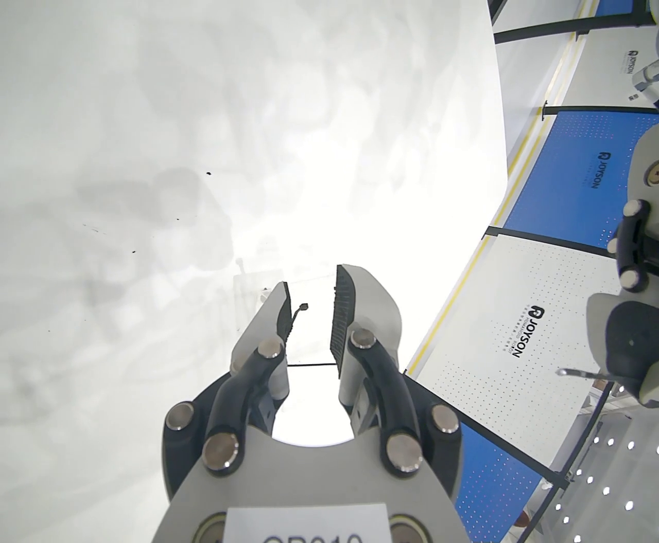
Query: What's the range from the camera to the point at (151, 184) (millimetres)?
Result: 128 mm
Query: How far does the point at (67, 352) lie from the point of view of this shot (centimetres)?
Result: 13.0 cm
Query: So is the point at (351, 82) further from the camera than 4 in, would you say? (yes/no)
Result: Yes
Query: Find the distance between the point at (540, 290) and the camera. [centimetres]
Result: 140.6 cm
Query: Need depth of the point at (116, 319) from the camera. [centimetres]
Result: 14.1 cm
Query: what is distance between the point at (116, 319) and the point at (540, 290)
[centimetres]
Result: 189.6 cm
